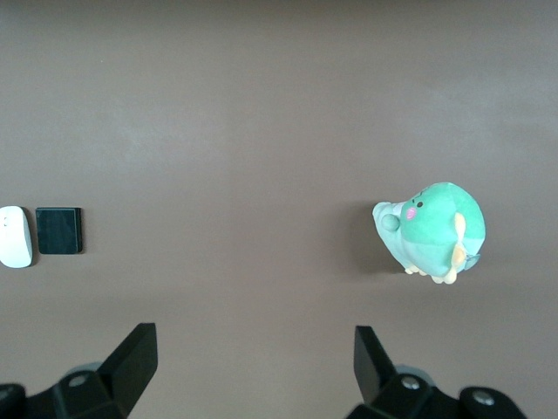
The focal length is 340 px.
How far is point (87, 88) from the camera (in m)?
0.589
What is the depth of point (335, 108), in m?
0.582
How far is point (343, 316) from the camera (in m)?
0.619
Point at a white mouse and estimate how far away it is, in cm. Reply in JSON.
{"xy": [16, 249], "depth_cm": 59.5}
